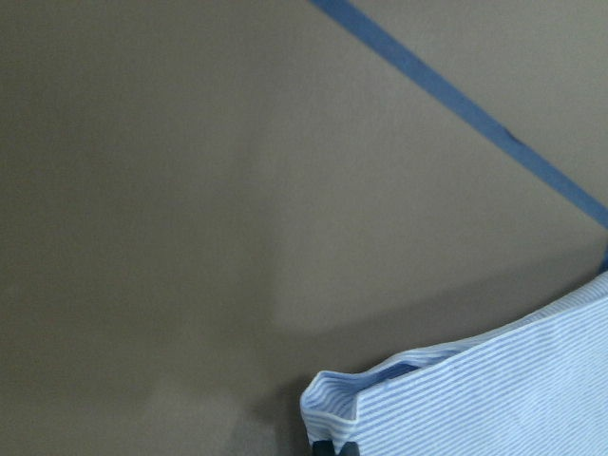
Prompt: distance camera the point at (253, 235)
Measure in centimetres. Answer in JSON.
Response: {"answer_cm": 16.3}

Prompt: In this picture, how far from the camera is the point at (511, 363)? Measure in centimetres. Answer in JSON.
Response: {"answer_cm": 21.0}

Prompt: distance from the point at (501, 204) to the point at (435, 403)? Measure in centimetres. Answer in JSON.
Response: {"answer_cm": 9.7}

